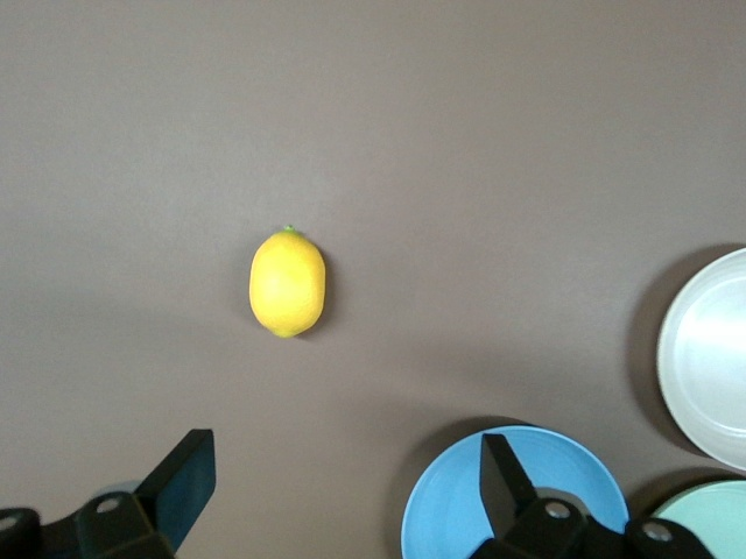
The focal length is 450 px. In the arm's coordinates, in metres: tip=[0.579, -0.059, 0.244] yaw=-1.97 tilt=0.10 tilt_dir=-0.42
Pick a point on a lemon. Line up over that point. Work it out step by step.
Lemon: at (288, 270)
Where the gripper would land: (365, 357)
Offset right in the image: about -0.057 m
Offset up in the image: about 0.077 m
Image right, in the arm's axes = (cos(yaw), sin(yaw)) = (cos(-1.97), sin(-1.97)) = (-0.389, -0.921)
Image up, in the arm's axes = (-sin(yaw), cos(yaw)) = (0.921, -0.389)
Move = offset right * image right + offset up * image up = -0.057 * (-0.389, -0.921) + 0.077 * (0.921, -0.389) = (0.093, 0.023) m
Target = tip + move = (0.579, -0.059) + (0.093, 0.023) = (0.672, -0.036) m
Length of the move = sqrt(0.093^2 + 0.023^2) = 0.096 m
Already lined up (within 0.02 m)? 0.096 >= 0.02, so no
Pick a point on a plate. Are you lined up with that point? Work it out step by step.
Plate: at (703, 332)
Where the gripper would land: (365, 357)
Offset right in the image: about 0.299 m
Offset up in the image: about 0.019 m
Image right, in the arm's axes = (cos(yaw), sin(yaw)) = (cos(-1.97), sin(-1.97)) = (-0.389, -0.921)
Image up, in the arm's axes = (-sin(yaw), cos(yaw)) = (0.921, -0.389)
Move = offset right * image right + offset up * image up = 0.299 * (-0.389, -0.921) + 0.019 * (0.921, -0.389) = (-0.099, -0.283) m
Target = tip + move = (0.579, -0.059) + (-0.099, -0.283) = (0.480, -0.342) m
Length of the move = sqrt((-0.099)^2 + (-0.283)^2) = 0.300 m
Lined up (within 0.02 m)? 0.300 >= 0.02, so no
